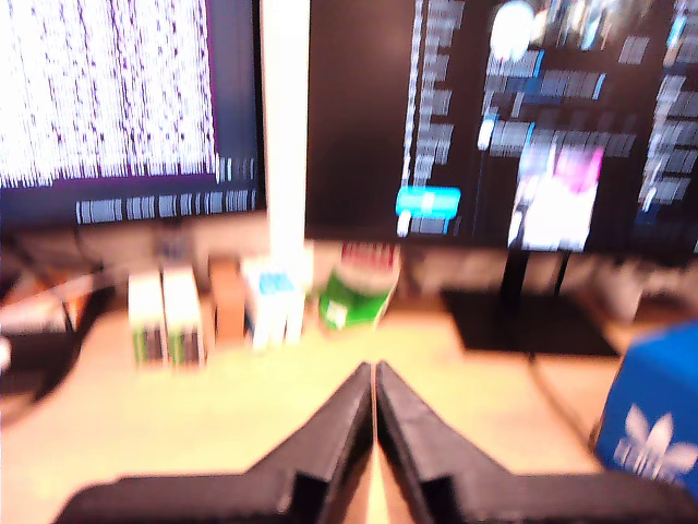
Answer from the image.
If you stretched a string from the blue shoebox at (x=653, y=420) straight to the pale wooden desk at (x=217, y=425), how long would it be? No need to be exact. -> around 0.33 m
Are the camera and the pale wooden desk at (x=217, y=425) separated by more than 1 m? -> no
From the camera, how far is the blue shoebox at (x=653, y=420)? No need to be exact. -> around 0.35 m
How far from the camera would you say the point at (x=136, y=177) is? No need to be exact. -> around 0.50 m
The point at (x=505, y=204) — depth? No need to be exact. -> around 0.53 m
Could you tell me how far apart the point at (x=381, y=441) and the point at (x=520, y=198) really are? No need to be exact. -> around 0.46 m
